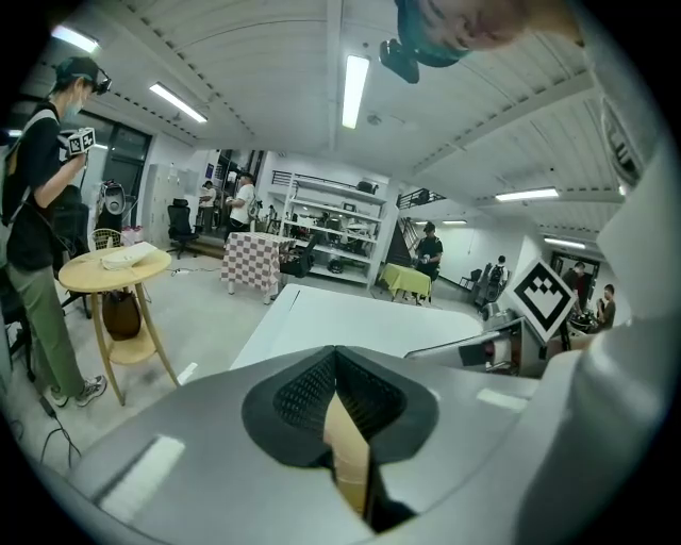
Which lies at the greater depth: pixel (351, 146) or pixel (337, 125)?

pixel (351, 146)

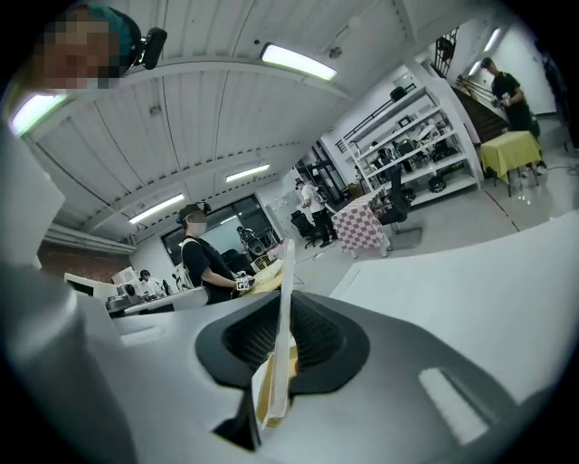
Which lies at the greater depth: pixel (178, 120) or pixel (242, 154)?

pixel (242, 154)

